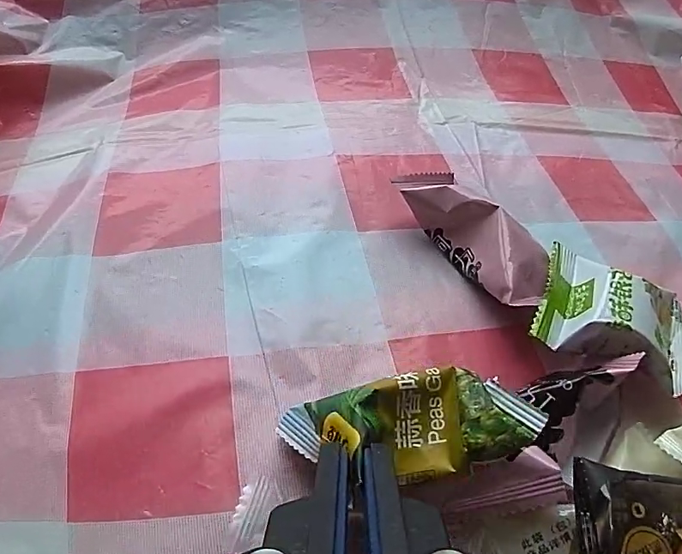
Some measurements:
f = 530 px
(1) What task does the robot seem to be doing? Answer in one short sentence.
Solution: It seems to be picking up a snack packet from a pile on a table.
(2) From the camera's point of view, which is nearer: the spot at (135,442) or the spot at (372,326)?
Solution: The spot at (135,442)
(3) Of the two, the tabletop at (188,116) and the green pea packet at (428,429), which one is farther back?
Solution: The tabletop
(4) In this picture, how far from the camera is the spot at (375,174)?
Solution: Approximately 10.0 in
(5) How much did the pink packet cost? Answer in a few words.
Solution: Can't tell from the photo.
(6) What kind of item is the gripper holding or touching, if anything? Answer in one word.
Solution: Packet
